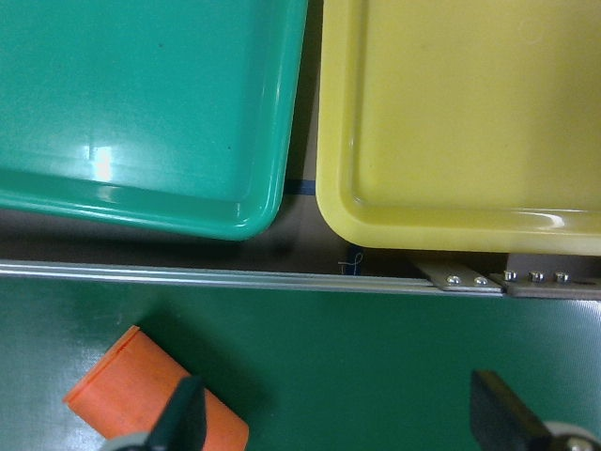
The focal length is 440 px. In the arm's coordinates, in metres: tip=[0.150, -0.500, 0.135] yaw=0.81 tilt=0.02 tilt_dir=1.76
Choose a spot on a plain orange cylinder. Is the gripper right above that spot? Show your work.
Plain orange cylinder: at (124, 394)
Spot straight below the gripper: (323, 324)
Offset right in the image ≈ -0.095 m
Offset up in the image ≈ -0.023 m
Image right, in the arm's axes = (cos(yaw), sin(yaw)) = (cos(0.81), sin(0.81)) = (0.689, 0.724)
Image up, in the arm's axes = (-sin(yaw), cos(yaw)) = (-0.724, 0.689)
Move = offset right * image right + offset up * image up = -0.095 * (0.689, 0.724) + (-0.023) * (-0.724, 0.689) = (-0.049, -0.085) m
Target = tip + move = (0.150, -0.500) + (-0.049, -0.085) = (0.101, -0.585) m
Length of the move = sqrt((-0.049)^2 + (-0.085)^2) = 0.098 m
Lined up (within 0.02 m)? 0.098 >= 0.02, so no
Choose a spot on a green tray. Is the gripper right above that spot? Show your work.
Green tray: at (146, 110)
Spot straight below the gripper: (323, 324)
Offset right in the image ≈ -0.106 m
Offset up in the image ≈ 0.121 m
Image right, in the arm's axes = (cos(yaw), sin(yaw)) = (cos(0.81), sin(0.81)) = (0.689, 0.724)
Image up, in the arm's axes = (-sin(yaw), cos(yaw)) = (-0.724, 0.689)
Move = offset right * image right + offset up * image up = -0.106 * (0.689, 0.724) + 0.121 * (-0.724, 0.689) = (-0.161, 0.007) m
Target = tip + move = (0.150, -0.500) + (-0.161, 0.007) = (-0.011, -0.493) m
Length of the move = sqrt((-0.161)^2 + 0.007^2) = 0.161 m
Lined up (within 0.02 m)? 0.161 >= 0.02, so no
